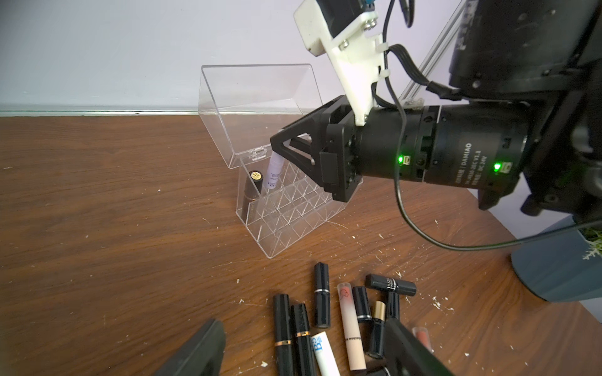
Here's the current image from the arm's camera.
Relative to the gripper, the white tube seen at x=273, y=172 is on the left.
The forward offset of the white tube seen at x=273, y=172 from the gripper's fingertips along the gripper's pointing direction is 0.21 meters.
